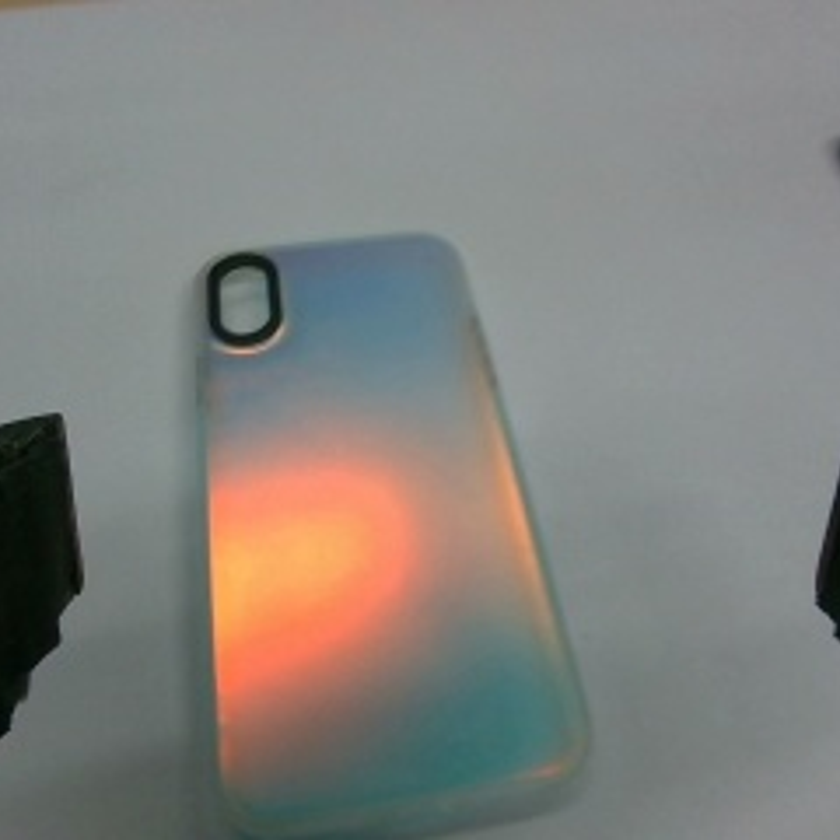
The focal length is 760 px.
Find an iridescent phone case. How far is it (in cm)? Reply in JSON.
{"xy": [400, 705], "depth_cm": 15.5}
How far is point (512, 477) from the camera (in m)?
0.18
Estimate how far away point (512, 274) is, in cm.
22.3
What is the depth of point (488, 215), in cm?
23.6
